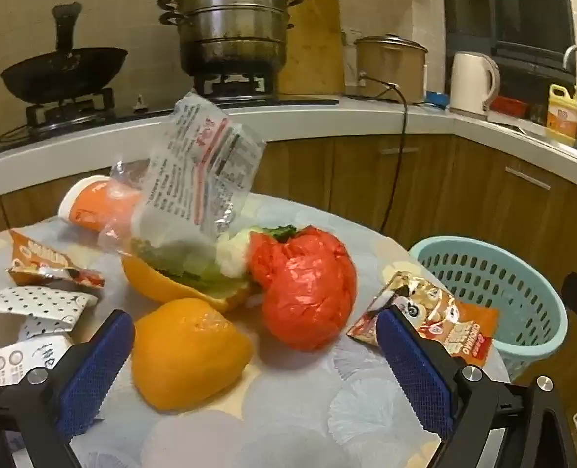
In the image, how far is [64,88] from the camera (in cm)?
42.1

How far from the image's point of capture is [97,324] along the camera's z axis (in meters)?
0.19

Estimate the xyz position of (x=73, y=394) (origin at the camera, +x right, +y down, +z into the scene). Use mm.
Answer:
(-56, 44, 57)

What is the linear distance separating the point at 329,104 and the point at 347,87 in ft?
2.16

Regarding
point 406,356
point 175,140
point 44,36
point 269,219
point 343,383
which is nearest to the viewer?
point 406,356

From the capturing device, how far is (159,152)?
18.0 cm

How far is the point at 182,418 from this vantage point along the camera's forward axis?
144 millimetres

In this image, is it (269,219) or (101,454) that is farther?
(269,219)

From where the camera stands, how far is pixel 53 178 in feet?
1.04

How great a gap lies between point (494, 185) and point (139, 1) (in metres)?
1.18

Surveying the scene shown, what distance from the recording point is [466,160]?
741 millimetres

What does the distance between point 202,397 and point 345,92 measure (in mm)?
1214

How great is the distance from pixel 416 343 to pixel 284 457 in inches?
4.06

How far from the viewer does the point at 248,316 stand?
22.0 centimetres

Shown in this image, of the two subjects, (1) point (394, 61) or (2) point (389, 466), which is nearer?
(2) point (389, 466)

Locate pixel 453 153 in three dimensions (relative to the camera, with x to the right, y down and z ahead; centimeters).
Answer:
(49.1, -23.0, 77.2)

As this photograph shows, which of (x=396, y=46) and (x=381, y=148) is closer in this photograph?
(x=381, y=148)

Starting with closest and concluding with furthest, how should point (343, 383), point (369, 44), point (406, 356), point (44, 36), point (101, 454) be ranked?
point (406, 356) → point (101, 454) → point (343, 383) → point (44, 36) → point (369, 44)

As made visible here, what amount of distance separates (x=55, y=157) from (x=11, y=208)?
114mm

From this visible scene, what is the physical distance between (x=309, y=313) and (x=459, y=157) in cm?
81.0

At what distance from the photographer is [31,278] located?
16.0 cm

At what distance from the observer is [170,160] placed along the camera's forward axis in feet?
0.61

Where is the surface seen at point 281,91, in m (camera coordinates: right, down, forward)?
(-0.016, -0.502, 0.985)
